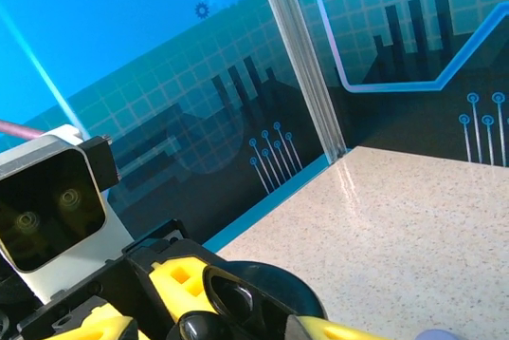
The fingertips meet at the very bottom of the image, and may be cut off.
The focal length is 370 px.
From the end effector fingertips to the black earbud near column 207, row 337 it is 1.1 cm.
